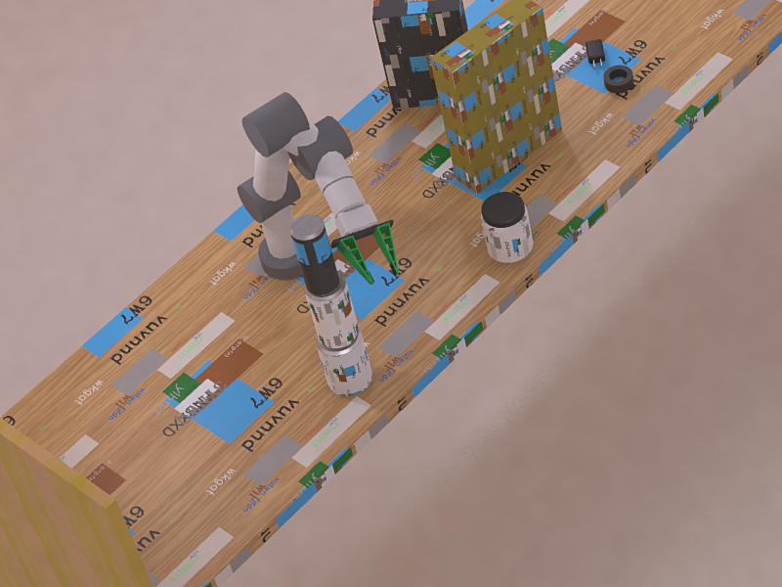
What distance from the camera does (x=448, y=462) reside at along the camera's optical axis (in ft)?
14.609

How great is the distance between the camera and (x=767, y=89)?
497.0 centimetres

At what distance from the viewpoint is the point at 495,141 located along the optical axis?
3983 mm

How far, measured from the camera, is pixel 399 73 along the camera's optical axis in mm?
4137

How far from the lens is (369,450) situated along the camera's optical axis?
4504mm

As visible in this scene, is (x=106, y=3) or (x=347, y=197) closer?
(x=347, y=197)

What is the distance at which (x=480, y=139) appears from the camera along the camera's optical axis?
395.4 cm

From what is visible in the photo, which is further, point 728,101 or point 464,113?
point 728,101

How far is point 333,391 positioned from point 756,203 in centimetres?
133.0

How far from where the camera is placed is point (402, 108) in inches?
165.31

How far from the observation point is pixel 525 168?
13.281 ft

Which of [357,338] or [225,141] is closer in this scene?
[357,338]

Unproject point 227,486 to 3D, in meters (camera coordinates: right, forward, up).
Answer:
(-0.257, 3.694, -0.303)

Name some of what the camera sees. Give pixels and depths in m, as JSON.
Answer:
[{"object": "jar", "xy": [506, 227], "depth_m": 3.842}]

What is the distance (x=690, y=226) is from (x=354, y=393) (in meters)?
1.221

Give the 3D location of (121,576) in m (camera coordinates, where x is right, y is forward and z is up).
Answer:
(-0.397, 3.461, -0.417)

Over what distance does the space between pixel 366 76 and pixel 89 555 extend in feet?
6.401

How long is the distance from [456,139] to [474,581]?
840mm
